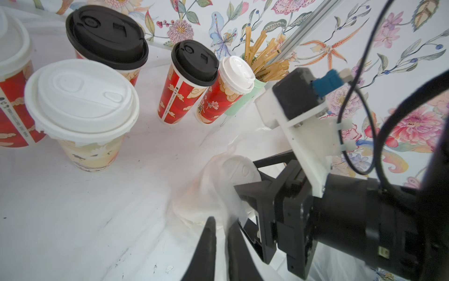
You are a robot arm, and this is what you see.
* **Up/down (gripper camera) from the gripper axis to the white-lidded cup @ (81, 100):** up
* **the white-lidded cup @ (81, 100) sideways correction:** left: 129mm
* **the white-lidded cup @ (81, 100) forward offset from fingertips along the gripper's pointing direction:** 81mm
